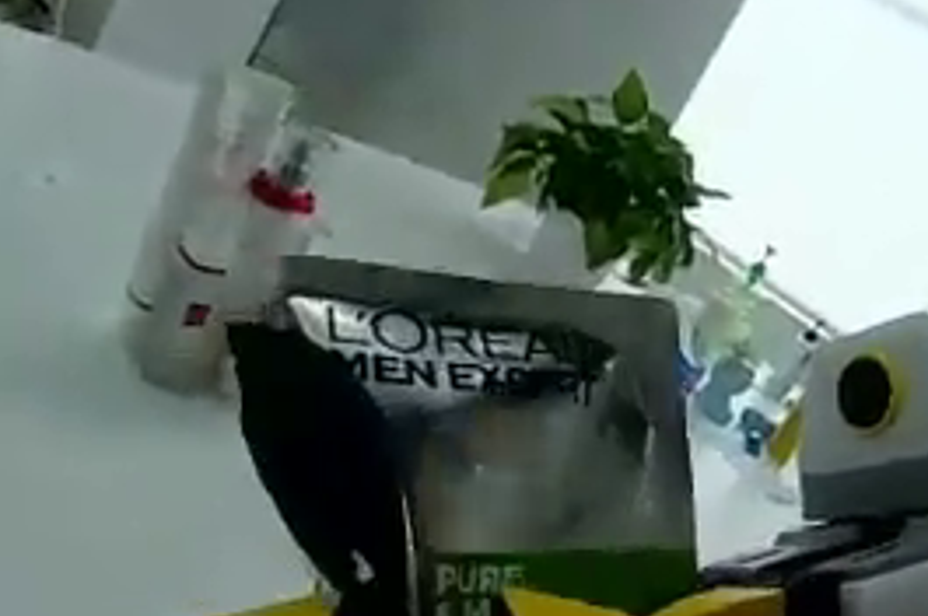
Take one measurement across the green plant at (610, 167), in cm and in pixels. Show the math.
Real size ≈ 30.8 cm
Edge pixels: (531, 119), (687, 213)
Size in pixels = √((687 - 531)² + (213 - 119)²) = 182 px
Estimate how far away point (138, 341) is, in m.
0.419
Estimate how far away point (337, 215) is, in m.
0.962
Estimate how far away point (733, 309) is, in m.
1.295
